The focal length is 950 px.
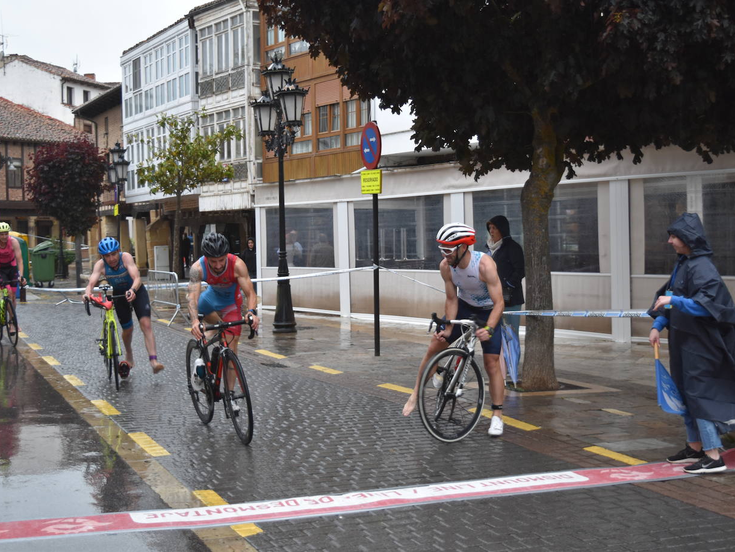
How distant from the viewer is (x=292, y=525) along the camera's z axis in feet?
17.9

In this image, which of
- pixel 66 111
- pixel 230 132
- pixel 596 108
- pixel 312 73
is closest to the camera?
pixel 596 108

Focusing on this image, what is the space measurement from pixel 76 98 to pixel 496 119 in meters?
70.2

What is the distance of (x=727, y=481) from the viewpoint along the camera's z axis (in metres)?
6.44

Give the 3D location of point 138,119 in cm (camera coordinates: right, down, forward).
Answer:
(-1168, -801, 4842)

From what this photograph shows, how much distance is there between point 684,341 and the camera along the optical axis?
668 centimetres

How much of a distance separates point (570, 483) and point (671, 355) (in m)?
1.27

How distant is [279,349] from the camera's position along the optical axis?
15073mm

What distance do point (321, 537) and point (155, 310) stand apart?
748 inches

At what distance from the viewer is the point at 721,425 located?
21.6ft

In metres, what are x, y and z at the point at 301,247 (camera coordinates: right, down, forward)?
(-1.59, -0.69, 23.06)

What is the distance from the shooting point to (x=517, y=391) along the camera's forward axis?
10.3 meters

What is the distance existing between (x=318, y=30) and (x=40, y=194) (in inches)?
1377

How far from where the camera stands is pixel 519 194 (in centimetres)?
1701

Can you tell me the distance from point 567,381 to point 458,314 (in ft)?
11.2

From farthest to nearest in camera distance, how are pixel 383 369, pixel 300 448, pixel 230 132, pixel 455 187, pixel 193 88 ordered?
pixel 193 88
pixel 230 132
pixel 455 187
pixel 383 369
pixel 300 448

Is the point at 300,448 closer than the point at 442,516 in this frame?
No

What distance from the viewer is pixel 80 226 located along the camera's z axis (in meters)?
41.4

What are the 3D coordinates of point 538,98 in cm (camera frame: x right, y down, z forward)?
(169, -176, 944)

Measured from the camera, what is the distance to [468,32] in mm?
9284

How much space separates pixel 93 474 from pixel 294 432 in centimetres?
200

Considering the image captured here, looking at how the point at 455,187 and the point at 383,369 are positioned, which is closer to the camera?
the point at 383,369

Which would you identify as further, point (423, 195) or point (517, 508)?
point (423, 195)
